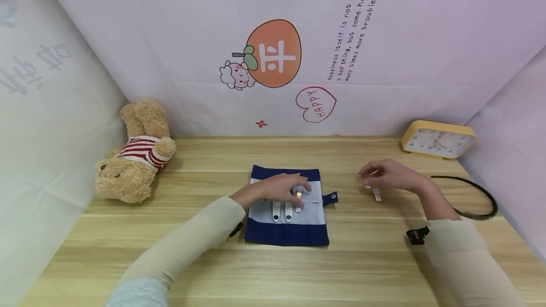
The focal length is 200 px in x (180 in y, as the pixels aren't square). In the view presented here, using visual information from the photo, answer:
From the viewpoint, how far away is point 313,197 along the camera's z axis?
0.51 m

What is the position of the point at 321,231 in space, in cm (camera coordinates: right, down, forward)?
(11.6, 19.0, 44.3)

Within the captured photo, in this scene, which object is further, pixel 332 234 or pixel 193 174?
pixel 193 174

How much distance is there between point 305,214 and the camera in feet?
1.56

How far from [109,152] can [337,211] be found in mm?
630

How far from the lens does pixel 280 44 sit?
1.431 feet

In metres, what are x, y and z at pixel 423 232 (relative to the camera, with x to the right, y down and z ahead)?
(0.293, 0.166, 0.383)

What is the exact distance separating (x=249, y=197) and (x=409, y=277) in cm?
35.1

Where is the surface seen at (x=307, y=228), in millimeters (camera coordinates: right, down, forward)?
(89, 186, 452)

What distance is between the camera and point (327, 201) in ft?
1.59

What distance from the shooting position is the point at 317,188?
1.737 ft

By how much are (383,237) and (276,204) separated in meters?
0.24

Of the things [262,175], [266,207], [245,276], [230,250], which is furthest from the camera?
[262,175]

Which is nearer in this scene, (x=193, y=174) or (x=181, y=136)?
(x=193, y=174)

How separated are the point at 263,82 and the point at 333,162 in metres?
0.31

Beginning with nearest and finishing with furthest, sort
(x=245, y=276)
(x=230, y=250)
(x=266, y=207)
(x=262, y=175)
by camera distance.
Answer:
1. (x=245, y=276)
2. (x=230, y=250)
3. (x=266, y=207)
4. (x=262, y=175)

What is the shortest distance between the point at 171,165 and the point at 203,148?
0.11 meters

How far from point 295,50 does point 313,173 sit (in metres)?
0.34

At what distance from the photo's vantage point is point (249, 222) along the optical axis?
0.46m

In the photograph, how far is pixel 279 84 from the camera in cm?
51.3

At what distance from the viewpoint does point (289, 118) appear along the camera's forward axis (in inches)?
24.20

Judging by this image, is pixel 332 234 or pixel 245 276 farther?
pixel 332 234

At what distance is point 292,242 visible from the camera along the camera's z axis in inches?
17.30
